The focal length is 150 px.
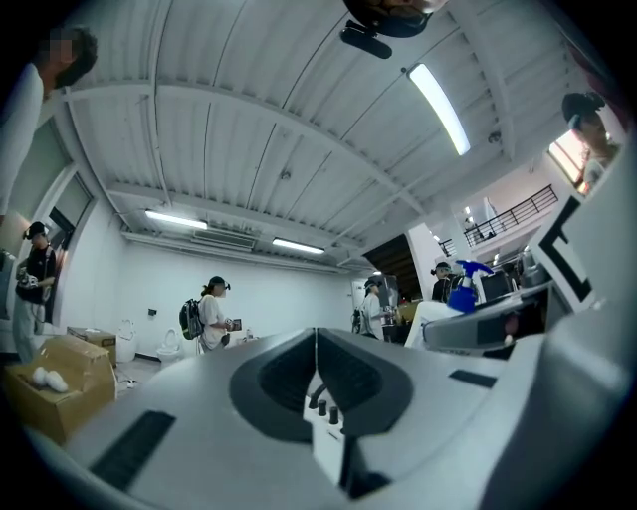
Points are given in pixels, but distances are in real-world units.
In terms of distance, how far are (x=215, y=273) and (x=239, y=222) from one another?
1350 mm

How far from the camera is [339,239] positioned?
10.933 ft

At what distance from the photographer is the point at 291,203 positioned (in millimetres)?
2364

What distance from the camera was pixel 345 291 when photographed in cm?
485.7

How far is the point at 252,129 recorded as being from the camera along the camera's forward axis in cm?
124.6

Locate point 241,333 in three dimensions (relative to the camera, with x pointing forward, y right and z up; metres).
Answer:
(2.821, -1.654, -1.709)

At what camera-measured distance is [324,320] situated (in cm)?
403.9

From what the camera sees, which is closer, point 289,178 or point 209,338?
point 209,338

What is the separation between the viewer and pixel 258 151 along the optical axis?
1494 millimetres

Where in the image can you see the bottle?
(462, 297)

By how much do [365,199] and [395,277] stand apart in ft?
7.09

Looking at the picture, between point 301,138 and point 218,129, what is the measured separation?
920 millimetres

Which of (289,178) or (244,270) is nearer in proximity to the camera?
(289,178)

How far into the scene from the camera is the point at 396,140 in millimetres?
1403

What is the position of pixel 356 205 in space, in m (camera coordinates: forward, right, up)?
(2.496, 0.675, 0.845)

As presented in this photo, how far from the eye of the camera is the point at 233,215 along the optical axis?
2.19 m

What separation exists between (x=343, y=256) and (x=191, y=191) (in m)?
3.74

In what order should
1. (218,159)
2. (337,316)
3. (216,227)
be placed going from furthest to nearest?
1. (337,316)
2. (216,227)
3. (218,159)
